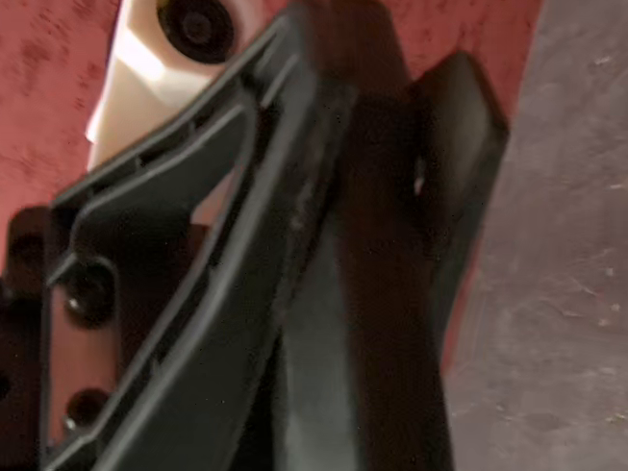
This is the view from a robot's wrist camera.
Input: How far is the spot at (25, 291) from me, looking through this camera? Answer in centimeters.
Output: 13.2 centimeters
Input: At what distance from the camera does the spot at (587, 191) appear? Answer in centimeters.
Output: 51.9 centimeters
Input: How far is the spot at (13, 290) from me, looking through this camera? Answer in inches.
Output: 5.2 inches
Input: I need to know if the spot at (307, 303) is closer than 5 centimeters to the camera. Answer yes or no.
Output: no
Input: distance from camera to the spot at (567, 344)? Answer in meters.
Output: 0.496 meters
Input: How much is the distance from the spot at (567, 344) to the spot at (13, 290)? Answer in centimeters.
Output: 45.4 centimeters
